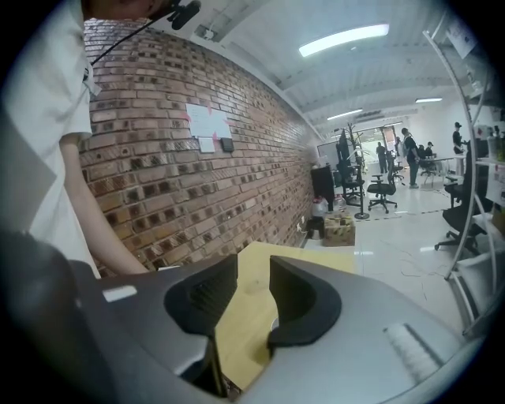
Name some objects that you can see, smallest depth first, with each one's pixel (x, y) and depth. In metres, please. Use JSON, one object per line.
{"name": "white paper sheet", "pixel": [204, 121], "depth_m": 0.608}
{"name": "white paper sheet", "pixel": [206, 144], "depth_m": 0.613}
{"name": "cardboard box", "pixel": [338, 231], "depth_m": 1.309}
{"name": "black office chair", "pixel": [350, 185], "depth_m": 2.200}
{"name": "whiteboard", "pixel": [328, 150], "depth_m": 3.108}

